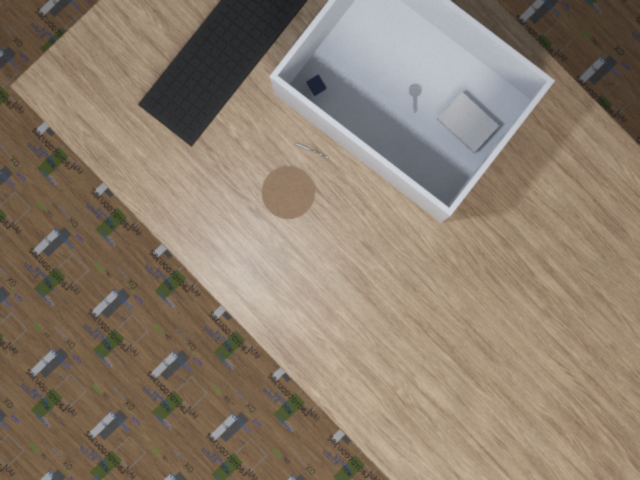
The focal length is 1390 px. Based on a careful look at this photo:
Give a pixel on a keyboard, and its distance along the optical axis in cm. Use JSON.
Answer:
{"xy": [216, 63], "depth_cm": 264.0}

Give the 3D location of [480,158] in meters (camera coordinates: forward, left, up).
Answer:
(2.640, -0.306, 0.155)

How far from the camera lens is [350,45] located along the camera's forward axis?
2.653 m

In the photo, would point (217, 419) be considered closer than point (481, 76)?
No

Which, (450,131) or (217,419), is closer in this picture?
(450,131)

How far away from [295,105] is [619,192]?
63.9 cm

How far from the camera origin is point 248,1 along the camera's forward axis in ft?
8.677

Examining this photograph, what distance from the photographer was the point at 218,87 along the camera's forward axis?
8.666 ft

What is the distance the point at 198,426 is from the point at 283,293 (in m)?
1.020

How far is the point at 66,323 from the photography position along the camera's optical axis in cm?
357.0

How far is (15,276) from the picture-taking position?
11.734 feet

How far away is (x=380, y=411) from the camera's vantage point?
103.36 inches

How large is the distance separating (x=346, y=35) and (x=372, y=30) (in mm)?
51

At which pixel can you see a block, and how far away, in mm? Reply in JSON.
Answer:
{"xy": [316, 85], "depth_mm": 2620}

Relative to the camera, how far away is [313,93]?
8.621 feet

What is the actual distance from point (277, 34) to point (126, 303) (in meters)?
1.157

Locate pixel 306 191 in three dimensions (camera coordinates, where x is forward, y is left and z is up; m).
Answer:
(2.641, 0.026, 0.092)

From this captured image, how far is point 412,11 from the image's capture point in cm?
265.4
